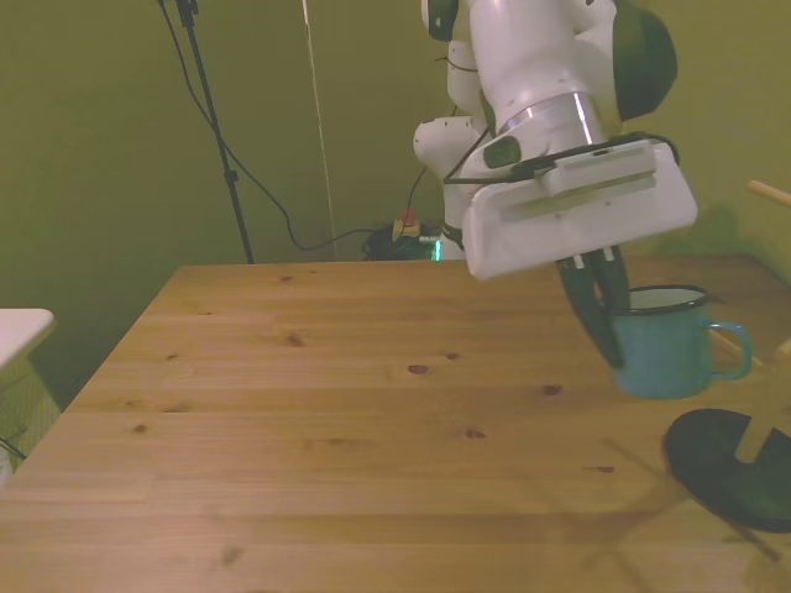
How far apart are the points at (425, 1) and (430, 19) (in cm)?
2.6
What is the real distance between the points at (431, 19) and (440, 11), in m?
0.020
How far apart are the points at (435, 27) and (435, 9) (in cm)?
2.9
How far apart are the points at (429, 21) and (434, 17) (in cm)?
1.3
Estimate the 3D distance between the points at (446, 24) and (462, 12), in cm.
2.9
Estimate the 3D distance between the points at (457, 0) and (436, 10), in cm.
3.5
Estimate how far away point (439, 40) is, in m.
0.812
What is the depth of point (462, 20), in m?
0.770
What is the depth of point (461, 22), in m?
0.774
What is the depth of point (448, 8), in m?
0.745
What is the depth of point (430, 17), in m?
0.775
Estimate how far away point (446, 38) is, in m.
0.806
